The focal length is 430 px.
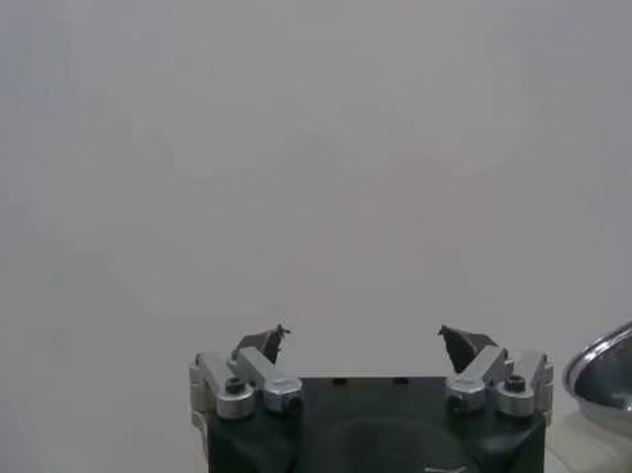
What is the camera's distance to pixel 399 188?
26.56 inches

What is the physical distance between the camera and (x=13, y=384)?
2.160ft

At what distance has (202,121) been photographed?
0.669 m

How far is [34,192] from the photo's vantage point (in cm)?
66.5

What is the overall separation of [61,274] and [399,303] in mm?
519

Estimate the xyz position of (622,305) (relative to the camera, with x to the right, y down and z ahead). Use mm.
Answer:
(492, 110, 649)

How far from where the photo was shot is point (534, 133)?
69.9 centimetres

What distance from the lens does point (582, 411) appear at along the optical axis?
1.032 ft

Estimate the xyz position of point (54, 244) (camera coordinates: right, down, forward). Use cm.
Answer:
(-39.6, 1.3, 66.3)

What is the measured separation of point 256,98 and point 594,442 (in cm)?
60.3

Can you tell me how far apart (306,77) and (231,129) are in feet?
0.477

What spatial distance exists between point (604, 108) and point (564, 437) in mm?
627

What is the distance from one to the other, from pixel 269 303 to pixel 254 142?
0.252m

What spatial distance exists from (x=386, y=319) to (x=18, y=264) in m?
0.567

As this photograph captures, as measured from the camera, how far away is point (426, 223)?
0.672 meters

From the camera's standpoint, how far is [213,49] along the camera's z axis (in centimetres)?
67.5

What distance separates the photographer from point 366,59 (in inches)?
27.00

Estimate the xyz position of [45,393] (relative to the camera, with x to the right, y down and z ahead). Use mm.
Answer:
(-408, 239, 657)
